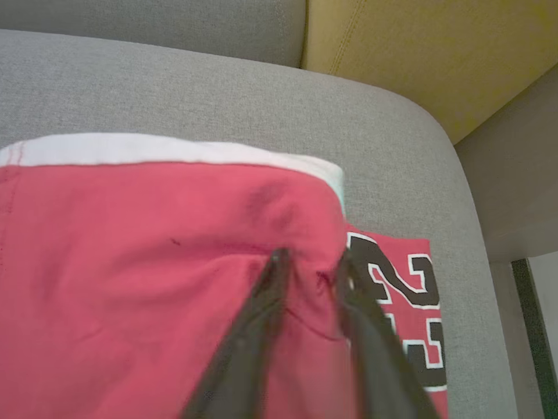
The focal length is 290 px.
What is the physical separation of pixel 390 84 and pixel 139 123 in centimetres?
29.2

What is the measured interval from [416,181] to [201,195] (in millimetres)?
205

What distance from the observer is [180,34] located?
14.62 inches

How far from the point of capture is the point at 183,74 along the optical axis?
0.27 meters

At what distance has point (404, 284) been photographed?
181 millimetres

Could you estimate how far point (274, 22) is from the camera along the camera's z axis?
0.39 meters

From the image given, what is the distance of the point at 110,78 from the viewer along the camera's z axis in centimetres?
24.7

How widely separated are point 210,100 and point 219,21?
7.04 inches

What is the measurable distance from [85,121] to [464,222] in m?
0.33

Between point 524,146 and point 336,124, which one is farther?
point 524,146

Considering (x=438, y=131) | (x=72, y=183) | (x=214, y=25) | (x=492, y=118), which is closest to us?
(x=72, y=183)

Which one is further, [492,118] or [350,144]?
[492,118]

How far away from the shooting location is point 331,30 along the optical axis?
364mm

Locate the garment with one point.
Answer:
[138,250]

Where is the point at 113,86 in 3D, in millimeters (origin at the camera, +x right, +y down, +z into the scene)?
(-130, -96, 243)

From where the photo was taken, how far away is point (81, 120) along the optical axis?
0.714 feet

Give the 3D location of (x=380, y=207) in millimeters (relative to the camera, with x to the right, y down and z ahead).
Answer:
(87, -2, 240)

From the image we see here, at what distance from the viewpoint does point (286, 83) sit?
29.2cm
